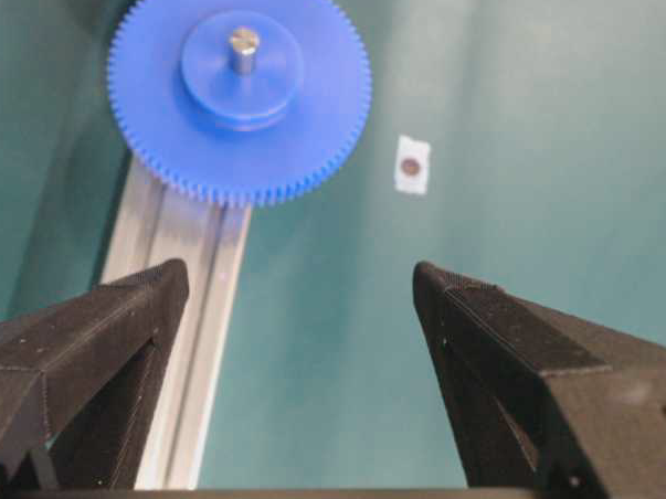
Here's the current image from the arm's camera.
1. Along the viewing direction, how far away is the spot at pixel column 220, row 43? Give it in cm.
about 31.7 centimetres
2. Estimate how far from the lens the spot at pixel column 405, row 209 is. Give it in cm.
about 37.2 centimetres
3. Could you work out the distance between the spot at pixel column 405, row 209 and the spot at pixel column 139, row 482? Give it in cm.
about 18.7 centimetres
